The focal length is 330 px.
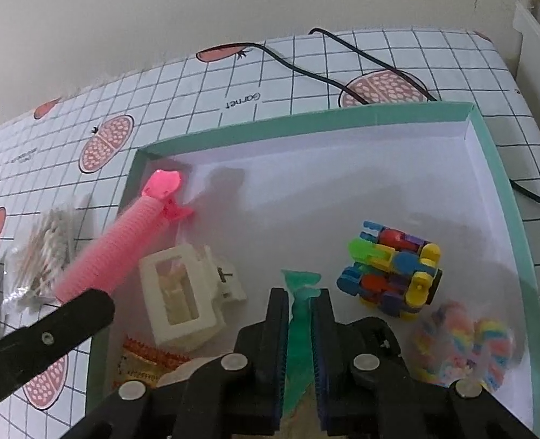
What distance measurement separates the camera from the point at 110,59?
1.366 ft

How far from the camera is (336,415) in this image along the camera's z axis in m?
0.067

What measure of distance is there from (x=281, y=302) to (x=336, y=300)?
0.212 feet

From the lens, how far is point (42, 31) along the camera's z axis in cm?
35.7

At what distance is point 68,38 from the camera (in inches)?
14.78

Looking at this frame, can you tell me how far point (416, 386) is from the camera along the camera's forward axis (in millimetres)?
72

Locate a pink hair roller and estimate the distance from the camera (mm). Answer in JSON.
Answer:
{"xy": [117, 240], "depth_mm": 174}

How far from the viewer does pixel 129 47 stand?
0.399m

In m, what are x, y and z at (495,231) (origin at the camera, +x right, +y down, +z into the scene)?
(0.124, 0.007, 0.153)

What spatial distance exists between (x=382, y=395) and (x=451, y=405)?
0.058ft

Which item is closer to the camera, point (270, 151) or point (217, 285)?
point (217, 285)

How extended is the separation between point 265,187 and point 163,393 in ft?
0.502

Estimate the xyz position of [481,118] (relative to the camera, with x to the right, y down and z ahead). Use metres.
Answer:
(0.122, -0.059, 0.157)

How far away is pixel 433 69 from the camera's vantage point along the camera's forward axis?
0.230 metres

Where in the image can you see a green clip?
(300, 289)

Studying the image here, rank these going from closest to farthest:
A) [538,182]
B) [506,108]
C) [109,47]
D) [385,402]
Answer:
1. [385,402]
2. [538,182]
3. [506,108]
4. [109,47]

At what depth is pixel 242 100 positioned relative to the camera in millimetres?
265

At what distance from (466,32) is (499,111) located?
0.115 metres

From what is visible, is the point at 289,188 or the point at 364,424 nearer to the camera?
the point at 364,424
